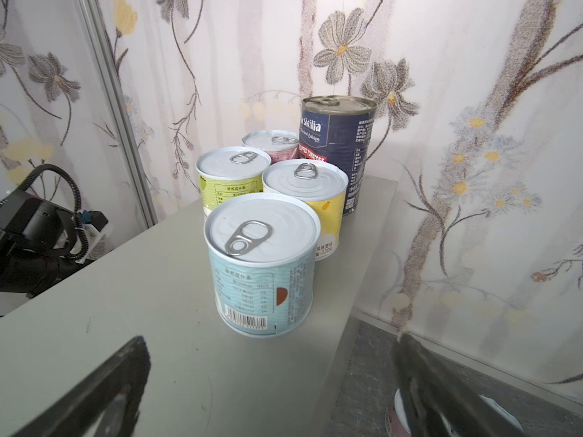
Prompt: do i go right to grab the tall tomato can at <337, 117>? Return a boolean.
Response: True

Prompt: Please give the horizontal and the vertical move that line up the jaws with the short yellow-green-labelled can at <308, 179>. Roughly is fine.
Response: Right 4cm and up 1cm

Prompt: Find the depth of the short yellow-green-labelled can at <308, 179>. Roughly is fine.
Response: 22cm

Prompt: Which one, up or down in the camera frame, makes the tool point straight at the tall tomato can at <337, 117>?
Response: Up

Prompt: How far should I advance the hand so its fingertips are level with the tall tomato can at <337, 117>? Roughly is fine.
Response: 17cm

